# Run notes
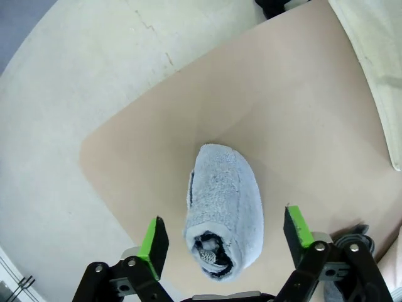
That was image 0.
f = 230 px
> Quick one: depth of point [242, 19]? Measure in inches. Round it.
38
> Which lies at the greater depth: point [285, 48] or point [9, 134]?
point [9, 134]
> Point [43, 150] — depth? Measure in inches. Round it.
54
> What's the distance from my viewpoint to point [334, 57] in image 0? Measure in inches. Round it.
9
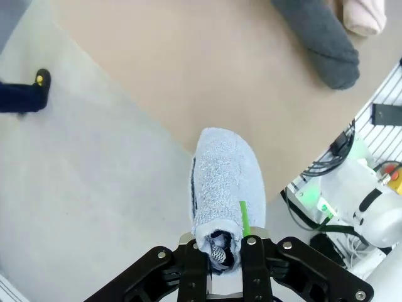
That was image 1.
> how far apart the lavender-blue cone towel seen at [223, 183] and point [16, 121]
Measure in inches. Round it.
71
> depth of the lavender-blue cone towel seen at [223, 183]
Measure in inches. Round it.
6
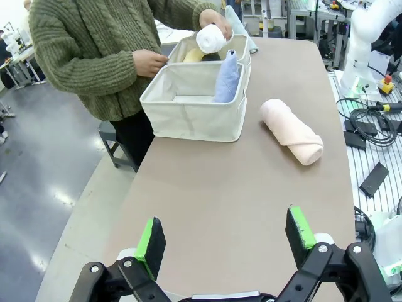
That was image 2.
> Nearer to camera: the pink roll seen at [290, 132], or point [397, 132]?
pink roll seen at [290, 132]
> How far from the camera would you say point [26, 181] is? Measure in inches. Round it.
77
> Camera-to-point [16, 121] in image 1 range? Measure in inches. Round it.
50
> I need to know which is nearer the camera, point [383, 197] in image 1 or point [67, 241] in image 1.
point [383, 197] in image 1
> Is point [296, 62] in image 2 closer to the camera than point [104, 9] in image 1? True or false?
False
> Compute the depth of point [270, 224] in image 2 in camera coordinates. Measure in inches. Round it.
19
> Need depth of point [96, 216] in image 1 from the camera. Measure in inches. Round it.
57
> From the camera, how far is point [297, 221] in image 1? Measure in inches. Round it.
23
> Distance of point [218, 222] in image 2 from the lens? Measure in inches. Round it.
20
